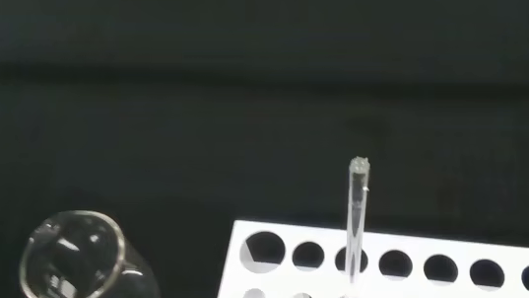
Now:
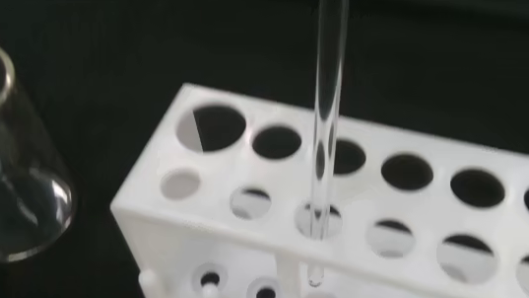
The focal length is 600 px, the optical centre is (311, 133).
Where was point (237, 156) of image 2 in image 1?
[284, 270]
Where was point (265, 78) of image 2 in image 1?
[273, 161]
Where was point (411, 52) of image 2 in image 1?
[378, 120]
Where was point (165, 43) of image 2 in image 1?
[189, 142]
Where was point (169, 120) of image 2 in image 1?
[233, 250]
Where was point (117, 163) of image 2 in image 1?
[181, 253]
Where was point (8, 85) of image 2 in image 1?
[121, 247]
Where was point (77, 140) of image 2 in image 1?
[146, 239]
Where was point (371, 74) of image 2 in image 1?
[352, 144]
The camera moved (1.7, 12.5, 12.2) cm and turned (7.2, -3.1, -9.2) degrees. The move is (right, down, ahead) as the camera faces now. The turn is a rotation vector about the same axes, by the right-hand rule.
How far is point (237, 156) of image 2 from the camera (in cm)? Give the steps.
Same point in image 1: (284, 270)
Lens distortion: small
With the camera's turn undone = (284, 270) rotated by (-7.2, 3.1, 9.2) degrees = (287, 348)
Disparity in y = 348 - 156 = 192 px
Pixels from centre = 348 - 133 = 215 px
Depth = (focal length * move down - pixels from centre * move ahead) / disparity = (600 * 12.5 - 215 * 12.2) / 192 = (7500 - 2623) / 192 = 4877 / 192 = 25.4 cm
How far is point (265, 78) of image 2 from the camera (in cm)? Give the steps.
Same point in image 1: (273, 161)
Lens distortion: small
With the camera's turn undone = (273, 161) rotated by (-7.2, 3.1, 9.2) degrees = (295, 233)
Disparity in y = 233 - 78 = 155 px
Pixels from centre = 233 - 133 = 100 px
Depth = (focal length * move down - pixels from centre * move ahead) / disparity = (600 * 12.5 - 100 * 12.2) / 155 = (7500 - 1220) / 155 = 6280 / 155 = 40.5 cm
